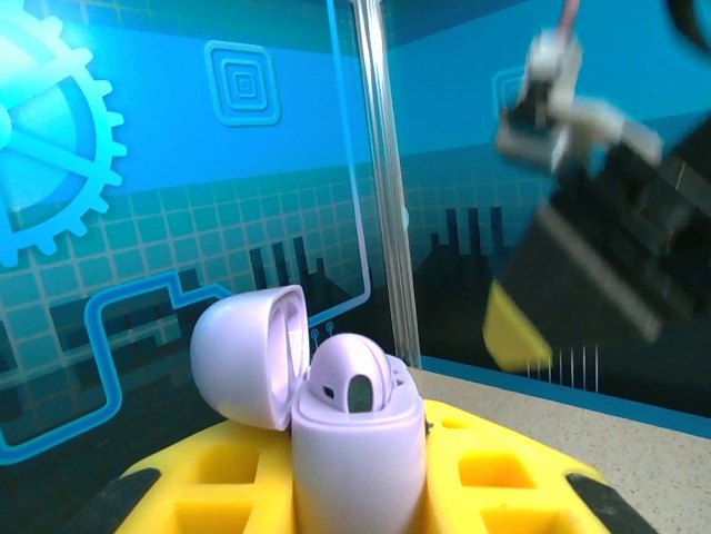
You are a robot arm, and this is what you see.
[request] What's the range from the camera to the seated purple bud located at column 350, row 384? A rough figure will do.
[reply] 6 cm or so.
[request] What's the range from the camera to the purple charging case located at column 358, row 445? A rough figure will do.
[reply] 6 cm or so.
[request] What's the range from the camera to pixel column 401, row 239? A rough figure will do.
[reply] 86 cm or so.
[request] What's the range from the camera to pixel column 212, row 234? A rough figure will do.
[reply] 61 cm or so.
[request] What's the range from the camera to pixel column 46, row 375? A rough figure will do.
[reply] 47 cm or so.
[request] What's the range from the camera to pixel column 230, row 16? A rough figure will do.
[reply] 61 cm or so.
